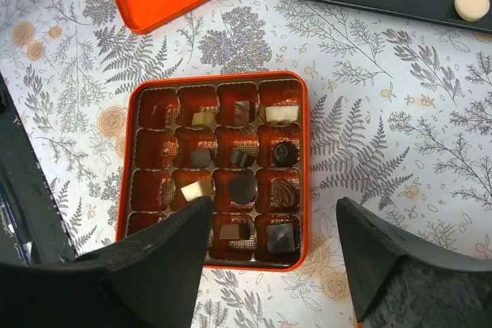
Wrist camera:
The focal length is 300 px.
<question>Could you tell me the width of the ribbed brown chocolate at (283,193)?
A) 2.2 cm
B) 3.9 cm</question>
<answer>A)</answer>
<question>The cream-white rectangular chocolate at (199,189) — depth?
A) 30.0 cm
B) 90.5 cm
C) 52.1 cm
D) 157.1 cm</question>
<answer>A)</answer>
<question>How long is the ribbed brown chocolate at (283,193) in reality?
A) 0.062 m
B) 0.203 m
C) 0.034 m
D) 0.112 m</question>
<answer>C)</answer>
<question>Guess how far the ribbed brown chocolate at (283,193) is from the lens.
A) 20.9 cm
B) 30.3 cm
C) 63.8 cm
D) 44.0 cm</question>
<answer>B)</answer>
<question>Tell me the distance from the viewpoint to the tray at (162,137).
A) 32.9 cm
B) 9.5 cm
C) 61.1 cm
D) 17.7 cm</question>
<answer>A)</answer>
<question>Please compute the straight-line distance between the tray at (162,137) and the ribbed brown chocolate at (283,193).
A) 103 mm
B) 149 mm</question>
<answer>B)</answer>
